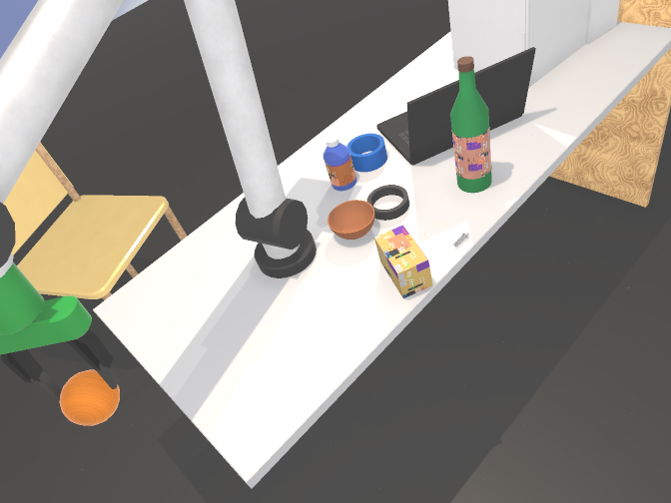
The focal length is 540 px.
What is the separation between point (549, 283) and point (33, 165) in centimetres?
175.4

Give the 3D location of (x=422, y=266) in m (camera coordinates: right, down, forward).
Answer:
(0.163, 0.029, 1.013)

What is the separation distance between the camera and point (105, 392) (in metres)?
0.787

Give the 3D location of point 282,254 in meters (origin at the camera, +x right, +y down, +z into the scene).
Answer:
(-0.115, 0.007, 1.156)

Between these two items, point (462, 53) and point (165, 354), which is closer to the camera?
point (165, 354)

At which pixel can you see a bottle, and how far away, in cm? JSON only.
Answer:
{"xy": [470, 133], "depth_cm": 110.0}

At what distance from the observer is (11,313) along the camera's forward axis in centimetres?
65.4

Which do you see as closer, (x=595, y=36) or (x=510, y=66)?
(x=510, y=66)

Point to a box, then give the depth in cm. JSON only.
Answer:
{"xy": [403, 261], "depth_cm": 101.7}

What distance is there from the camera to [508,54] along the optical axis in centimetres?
141.0

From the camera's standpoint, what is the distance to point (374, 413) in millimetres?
1604

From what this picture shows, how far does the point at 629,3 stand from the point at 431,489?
1429 mm

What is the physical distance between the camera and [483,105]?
1.081 metres

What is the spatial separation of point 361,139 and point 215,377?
2.320 feet

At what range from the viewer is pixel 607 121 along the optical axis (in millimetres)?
1787

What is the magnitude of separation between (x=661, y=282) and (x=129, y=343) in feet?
5.069

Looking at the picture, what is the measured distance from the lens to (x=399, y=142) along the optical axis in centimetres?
139.1

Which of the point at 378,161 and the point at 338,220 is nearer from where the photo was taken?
the point at 338,220

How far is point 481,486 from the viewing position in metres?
1.396
